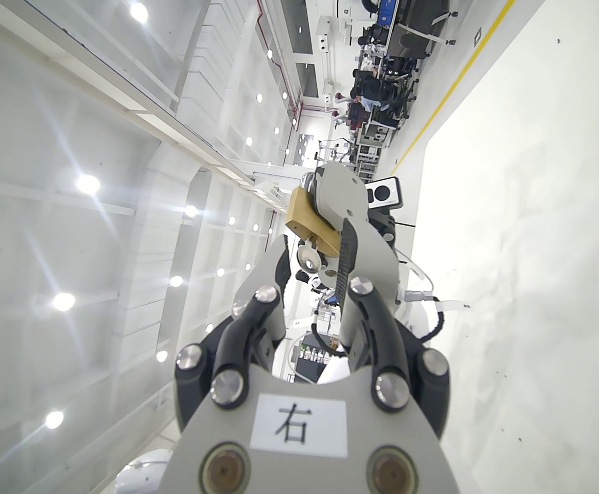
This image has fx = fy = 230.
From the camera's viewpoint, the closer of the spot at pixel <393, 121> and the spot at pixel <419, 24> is the spot at pixel <419, 24>.
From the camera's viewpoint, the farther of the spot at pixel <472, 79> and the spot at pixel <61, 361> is the spot at pixel <61, 361>.
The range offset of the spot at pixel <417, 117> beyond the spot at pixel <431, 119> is 0.6 meters.
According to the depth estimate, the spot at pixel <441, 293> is 0.4 meters from the camera.
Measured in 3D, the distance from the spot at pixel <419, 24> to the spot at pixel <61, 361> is 5.8 meters.
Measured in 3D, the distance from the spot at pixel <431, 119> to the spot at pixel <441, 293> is 2.9 meters.
